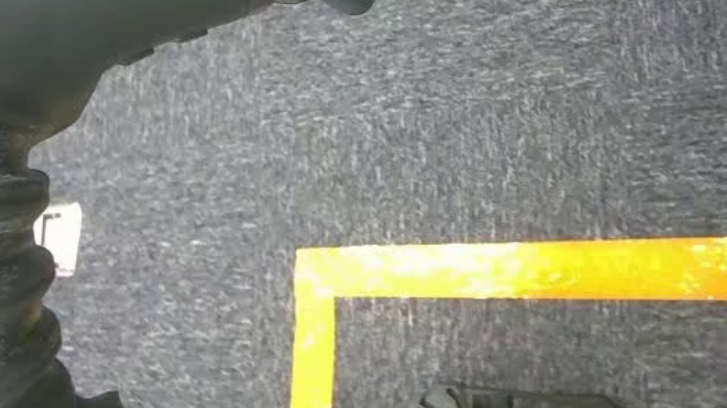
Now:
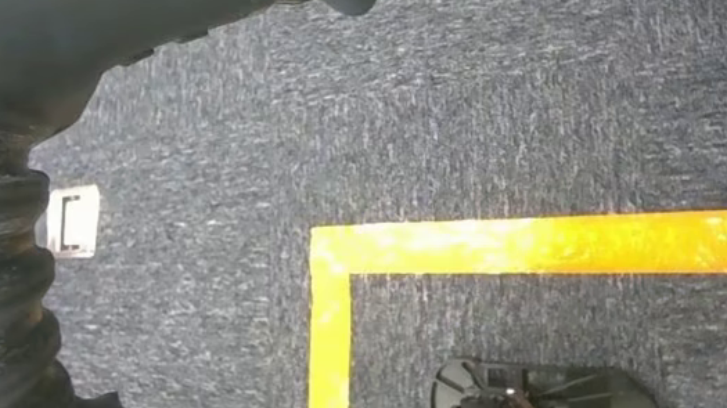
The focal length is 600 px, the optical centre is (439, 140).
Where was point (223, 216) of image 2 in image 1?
[207, 236]
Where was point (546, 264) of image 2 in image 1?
[532, 290]
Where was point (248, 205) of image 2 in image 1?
[233, 225]
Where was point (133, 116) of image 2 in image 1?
[119, 134]
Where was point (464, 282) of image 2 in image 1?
[450, 307]
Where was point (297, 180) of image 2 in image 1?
[283, 201]
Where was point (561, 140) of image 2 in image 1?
[548, 165]
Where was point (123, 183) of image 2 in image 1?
[107, 201]
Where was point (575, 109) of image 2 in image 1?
[562, 135]
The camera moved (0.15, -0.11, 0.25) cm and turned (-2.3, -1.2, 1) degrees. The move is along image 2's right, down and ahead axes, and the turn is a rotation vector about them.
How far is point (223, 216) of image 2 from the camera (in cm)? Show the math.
In image 1: (207, 236)
Lens distortion: small
With the camera's turn undone = (207, 236) rotated by (2.3, 1.2, -1) degrees = (224, 215)
Shift in x = 224 - 223 = 1 px, too small to triangulate
Depth ~ 87.0 cm
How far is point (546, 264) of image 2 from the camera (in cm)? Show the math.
In image 1: (532, 290)
Lens distortion: small
With the camera's turn undone = (532, 290) rotated by (2.3, 1.2, -1) degrees = (546, 263)
Shift in y = 263 - 264 = -1 px, too small to triangulate
Depth ~ 65.8 cm
